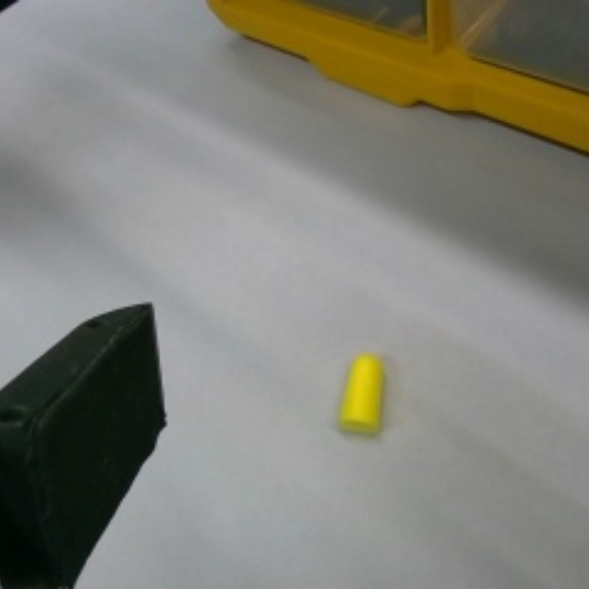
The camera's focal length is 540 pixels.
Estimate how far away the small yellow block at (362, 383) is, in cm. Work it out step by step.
True size ≈ 2.4 cm
Opposite edges: (358, 433), (366, 354)
Size in the image = √((366 - 358)² + (433 - 354)²) = 79 px
Distance from the camera = focal length · true size / size in the image = 540 · 2.4 / 79 = 16.4 cm
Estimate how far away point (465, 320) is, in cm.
17.8
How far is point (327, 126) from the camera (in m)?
0.241
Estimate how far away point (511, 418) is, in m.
0.159
